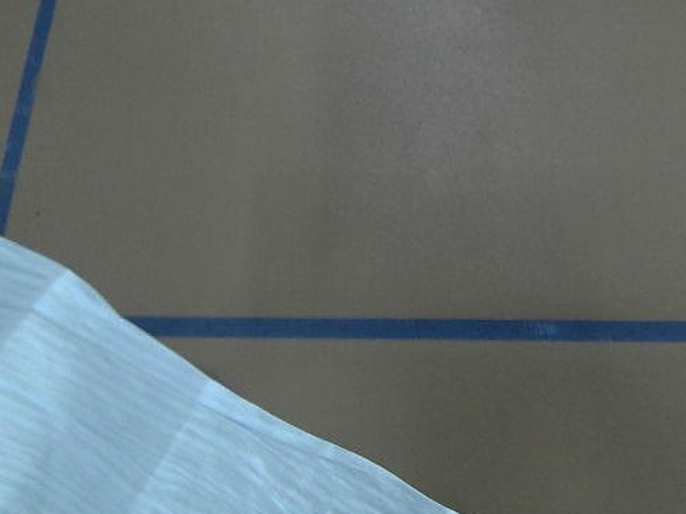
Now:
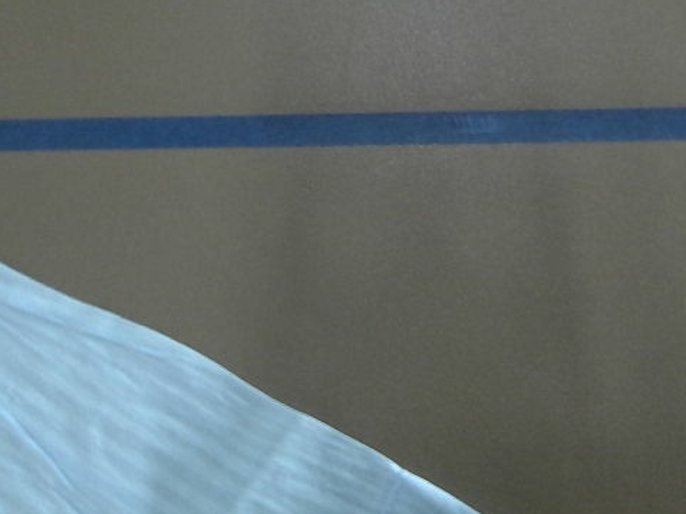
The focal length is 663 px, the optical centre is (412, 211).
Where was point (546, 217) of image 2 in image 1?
[585, 389]
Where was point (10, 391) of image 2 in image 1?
[279, 490]
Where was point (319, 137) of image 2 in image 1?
[448, 334]
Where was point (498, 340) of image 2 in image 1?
[558, 466]
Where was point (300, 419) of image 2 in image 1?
[446, 510]
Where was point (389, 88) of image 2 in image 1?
[490, 302]
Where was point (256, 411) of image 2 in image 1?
[420, 505]
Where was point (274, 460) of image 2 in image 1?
out of view
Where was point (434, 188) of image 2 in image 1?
[518, 369]
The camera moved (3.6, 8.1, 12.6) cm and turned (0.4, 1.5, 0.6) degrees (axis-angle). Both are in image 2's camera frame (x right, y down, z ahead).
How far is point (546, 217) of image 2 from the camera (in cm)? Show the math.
Match in image 1: (585, 389)
Lens distortion: small
Corrected for the turn = (585, 389) rotated by (-0.4, -1.5, -0.6) degrees = (569, 391)
Disparity in y = 391 - 217 = 174 px
Pixels from centre = 391 - 211 = 180 px
Depth = (focal length · move down - pixels from centre · move ahead) / disparity = (663 · 8.1 - 180 · 12.6) / 174 = (5370.3 - 2268) / 174 = 3102.3 / 174 = 17.8 cm
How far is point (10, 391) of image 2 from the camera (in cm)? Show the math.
Match in image 1: (279, 490)
Lens distortion: small
Corrected for the turn = (279, 490) rotated by (-0.4, -1.5, -0.6) degrees = (263, 499)
Disparity in x = 263 - 10 = 253 px
Pixels from centre = 263 - 412 = -149 px
Depth = (focal length · move right - pixels from centre · move ahead) / disparity = (663 · 3.6 - (-149) · 12.6) / 253 = (2386.8 - (-1877.4)) / 253 = 4264.2 / 253 = 16.9 cm
